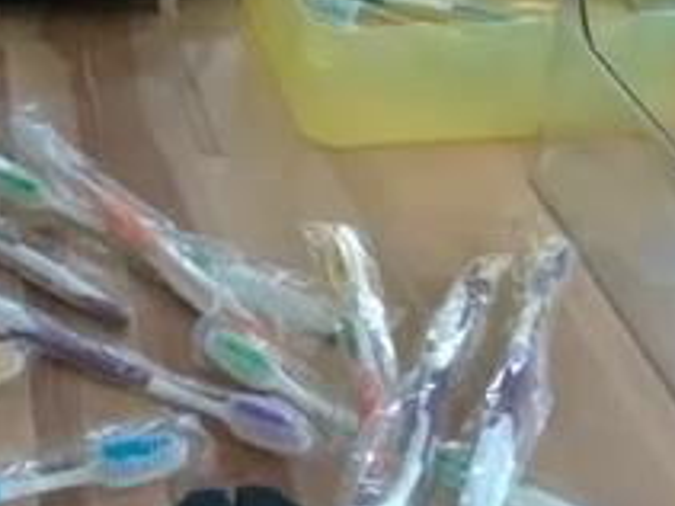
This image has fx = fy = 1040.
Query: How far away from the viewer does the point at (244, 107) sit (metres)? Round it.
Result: Around 0.54 m
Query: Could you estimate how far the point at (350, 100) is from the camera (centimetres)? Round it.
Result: Around 51 cm
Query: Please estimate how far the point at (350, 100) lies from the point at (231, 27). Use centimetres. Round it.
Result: Around 14 cm
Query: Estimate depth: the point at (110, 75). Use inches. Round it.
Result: Around 22 in
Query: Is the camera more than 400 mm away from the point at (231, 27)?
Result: Yes
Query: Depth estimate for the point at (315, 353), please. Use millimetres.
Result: Around 400 mm
